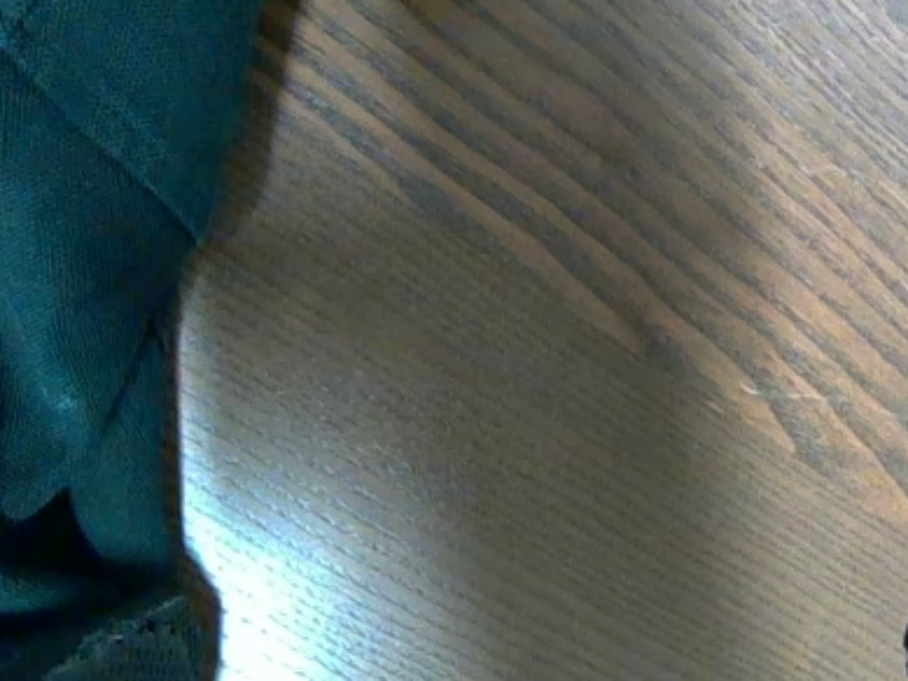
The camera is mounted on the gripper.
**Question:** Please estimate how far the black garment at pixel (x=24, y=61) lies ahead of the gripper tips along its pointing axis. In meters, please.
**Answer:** 0.062 m.

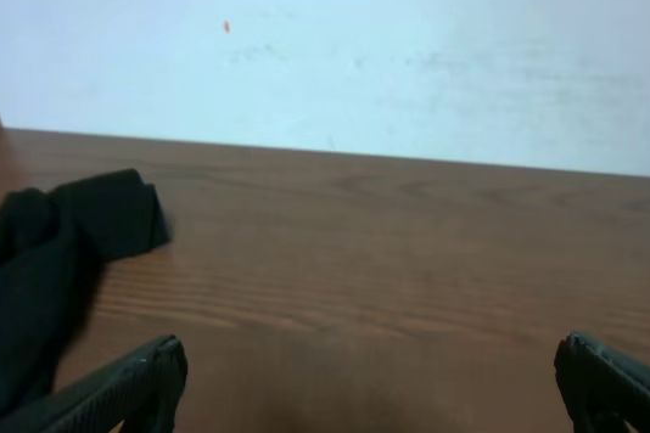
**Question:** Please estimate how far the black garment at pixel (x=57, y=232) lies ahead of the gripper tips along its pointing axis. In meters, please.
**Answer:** 0.195 m.

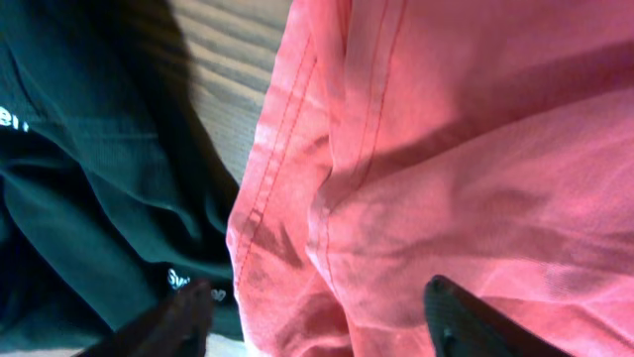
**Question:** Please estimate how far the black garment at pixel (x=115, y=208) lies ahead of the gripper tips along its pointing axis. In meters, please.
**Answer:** 0.070 m.

